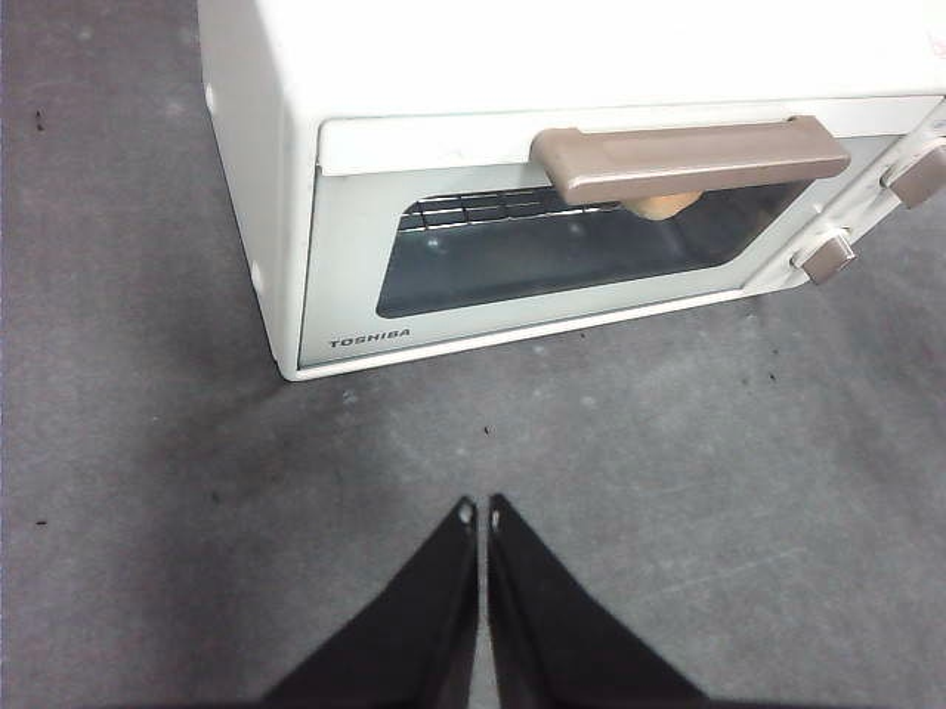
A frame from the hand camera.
What distance is the beige handle at pixel <593, 169> from the camera at?
1) 8.8in 2) 4.4in
1
Quick check: width of the beige handle at pixel <593, 169>?
1) 1.5in 2) 0.9in
2
